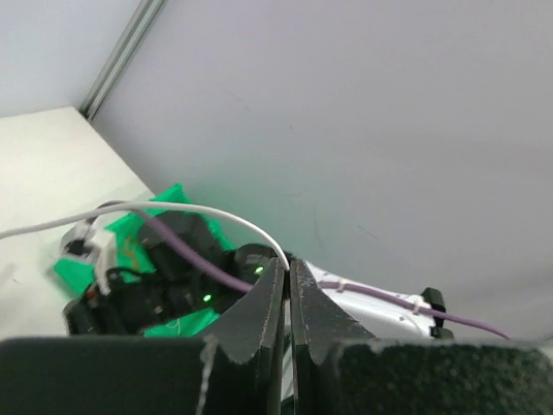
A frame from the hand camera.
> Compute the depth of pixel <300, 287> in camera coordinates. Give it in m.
0.109
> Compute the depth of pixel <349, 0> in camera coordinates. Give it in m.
0.696
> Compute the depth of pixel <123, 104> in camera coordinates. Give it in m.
0.953
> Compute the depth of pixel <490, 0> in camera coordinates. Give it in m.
0.614
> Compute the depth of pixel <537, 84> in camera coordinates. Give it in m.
0.623
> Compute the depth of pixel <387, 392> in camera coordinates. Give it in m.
0.030
